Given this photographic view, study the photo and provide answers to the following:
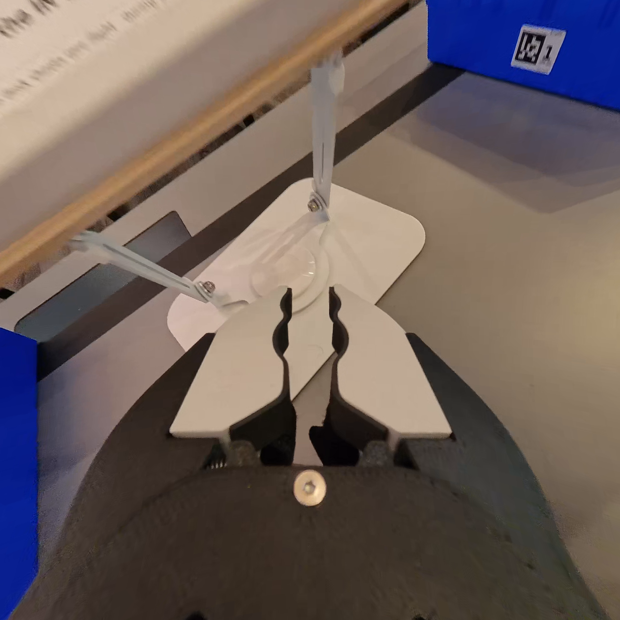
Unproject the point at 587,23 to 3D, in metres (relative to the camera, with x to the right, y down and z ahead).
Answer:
(0.217, -0.225, 0.204)

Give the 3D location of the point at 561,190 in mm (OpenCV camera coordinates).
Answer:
(202, -96, 209)

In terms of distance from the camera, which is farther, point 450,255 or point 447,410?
point 450,255

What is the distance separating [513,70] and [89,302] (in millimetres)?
533

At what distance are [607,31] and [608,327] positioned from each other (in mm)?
229

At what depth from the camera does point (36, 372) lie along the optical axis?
0.29 m

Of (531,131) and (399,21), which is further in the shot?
(399,21)

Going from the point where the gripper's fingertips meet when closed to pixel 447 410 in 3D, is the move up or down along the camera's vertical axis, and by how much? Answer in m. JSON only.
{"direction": "down", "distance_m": 0.036}

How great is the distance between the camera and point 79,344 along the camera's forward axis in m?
0.29

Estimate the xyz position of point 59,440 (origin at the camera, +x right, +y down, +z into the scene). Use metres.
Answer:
(-0.232, 0.121, 0.241)

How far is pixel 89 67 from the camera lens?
65mm

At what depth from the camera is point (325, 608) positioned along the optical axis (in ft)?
0.12

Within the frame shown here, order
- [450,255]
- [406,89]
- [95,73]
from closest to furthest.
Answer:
[95,73] < [450,255] < [406,89]

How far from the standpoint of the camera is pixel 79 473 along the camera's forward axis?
0.22 m

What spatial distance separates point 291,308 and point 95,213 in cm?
8.2

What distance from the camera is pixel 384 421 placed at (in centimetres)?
6.4

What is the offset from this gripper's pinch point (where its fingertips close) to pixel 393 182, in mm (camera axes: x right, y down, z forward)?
(83, -118, 120)

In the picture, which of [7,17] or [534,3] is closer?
[7,17]

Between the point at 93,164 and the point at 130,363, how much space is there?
231 millimetres

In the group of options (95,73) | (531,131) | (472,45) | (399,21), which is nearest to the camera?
(95,73)

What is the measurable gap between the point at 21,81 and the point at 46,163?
0.03 metres

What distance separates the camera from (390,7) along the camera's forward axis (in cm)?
10.2

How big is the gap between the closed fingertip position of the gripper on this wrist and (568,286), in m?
0.18

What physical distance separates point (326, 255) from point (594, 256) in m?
0.19

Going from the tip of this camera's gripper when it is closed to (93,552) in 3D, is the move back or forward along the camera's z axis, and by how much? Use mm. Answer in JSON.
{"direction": "back", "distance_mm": 99}

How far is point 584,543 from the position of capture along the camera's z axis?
12.8 centimetres

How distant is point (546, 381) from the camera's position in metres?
0.16
